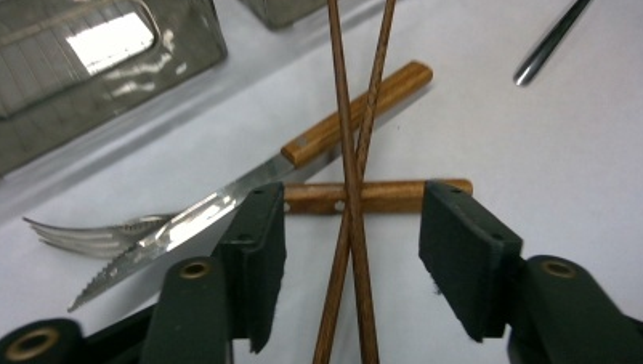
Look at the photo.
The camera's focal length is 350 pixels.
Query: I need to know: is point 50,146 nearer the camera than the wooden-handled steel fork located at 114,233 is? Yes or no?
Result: no
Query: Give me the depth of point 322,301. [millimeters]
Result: Maybe 153mm.
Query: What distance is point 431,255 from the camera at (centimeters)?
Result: About 9.5cm.
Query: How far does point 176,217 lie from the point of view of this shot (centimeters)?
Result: Its depth is about 15.5cm.
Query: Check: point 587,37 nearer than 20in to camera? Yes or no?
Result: yes
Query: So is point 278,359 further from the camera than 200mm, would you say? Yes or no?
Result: no
